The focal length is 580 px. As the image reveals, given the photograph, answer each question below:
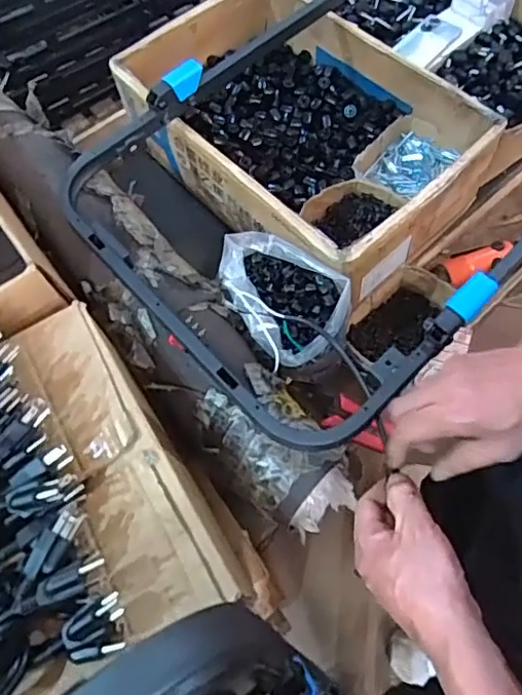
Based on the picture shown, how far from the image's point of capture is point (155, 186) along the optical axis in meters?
1.059

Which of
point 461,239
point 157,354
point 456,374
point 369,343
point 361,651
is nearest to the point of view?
point 456,374

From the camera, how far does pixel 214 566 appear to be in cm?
53.3

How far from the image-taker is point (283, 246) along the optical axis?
28.87 inches

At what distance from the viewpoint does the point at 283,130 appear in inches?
37.56

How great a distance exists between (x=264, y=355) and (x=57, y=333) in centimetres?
24.2

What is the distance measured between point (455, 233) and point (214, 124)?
44.5cm

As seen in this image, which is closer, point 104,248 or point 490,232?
point 104,248

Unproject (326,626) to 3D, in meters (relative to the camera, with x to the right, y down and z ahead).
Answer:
(0.136, 0.547, 1.296)

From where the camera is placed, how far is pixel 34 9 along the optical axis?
1.538 meters

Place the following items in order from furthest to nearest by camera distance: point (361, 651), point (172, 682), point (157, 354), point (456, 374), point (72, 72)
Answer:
point (72, 72)
point (361, 651)
point (157, 354)
point (456, 374)
point (172, 682)

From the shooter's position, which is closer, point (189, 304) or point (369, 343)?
point (189, 304)

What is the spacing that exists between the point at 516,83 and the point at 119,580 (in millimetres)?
965

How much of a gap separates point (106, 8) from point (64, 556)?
5.618 feet

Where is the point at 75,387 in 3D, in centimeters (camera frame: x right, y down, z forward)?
(-18.7, 3.4, 60.7)

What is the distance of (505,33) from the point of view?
976 mm

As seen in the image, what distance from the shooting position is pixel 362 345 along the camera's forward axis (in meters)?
0.830

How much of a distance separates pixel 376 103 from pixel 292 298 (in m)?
0.433

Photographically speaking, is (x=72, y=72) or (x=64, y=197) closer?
(x=64, y=197)

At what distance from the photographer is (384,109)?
36.22 inches

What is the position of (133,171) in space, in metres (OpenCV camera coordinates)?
(-0.240, -0.336, 1.048)

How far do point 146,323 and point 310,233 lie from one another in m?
0.229

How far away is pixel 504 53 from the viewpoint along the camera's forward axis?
0.978 metres
